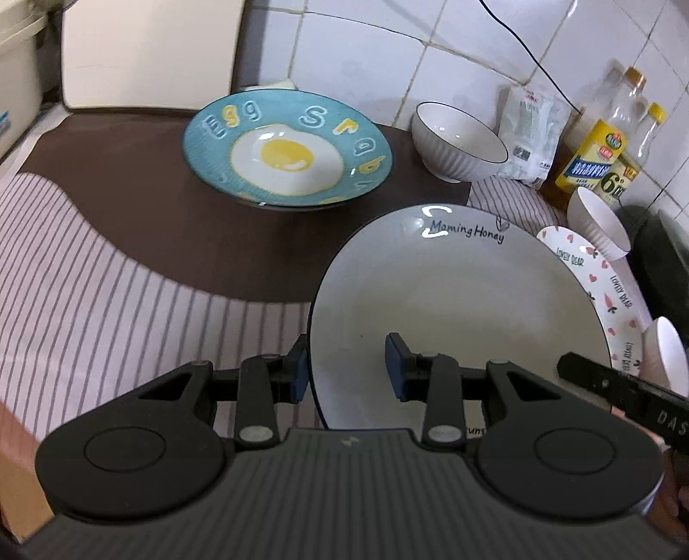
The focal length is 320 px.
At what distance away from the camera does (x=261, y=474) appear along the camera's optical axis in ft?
0.161

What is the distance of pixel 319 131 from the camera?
334mm

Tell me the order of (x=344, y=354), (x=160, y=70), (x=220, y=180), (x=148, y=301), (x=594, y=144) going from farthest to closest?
(x=594, y=144) > (x=160, y=70) > (x=220, y=180) > (x=148, y=301) > (x=344, y=354)

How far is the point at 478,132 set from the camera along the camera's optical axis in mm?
359

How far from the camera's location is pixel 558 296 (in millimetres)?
188

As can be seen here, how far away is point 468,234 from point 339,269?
0.098 m

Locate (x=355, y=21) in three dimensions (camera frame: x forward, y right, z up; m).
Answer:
(0.292, 0.009, 0.282)

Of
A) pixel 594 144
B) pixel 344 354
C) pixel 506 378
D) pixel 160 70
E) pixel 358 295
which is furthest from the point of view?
pixel 594 144

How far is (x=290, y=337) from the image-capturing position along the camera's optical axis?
0.202m

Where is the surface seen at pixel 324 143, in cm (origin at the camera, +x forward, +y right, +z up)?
(32.2, -2.5, 13.0)

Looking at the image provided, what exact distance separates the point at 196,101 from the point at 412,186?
26.4 centimetres

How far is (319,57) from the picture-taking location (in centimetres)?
32.9

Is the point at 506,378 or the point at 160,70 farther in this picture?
the point at 160,70

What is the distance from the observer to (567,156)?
14.52 inches

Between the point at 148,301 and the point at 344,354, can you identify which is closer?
the point at 344,354

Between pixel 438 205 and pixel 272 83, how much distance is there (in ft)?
0.958

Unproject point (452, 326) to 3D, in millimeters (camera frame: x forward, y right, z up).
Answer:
(179, 61, -35)

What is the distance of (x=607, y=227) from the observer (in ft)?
1.200

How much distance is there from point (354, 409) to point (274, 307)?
10.4cm

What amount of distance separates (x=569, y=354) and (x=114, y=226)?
13.47 inches

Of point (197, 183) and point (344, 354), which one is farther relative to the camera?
point (197, 183)

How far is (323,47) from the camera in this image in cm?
31.8

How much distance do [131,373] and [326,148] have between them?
271 mm
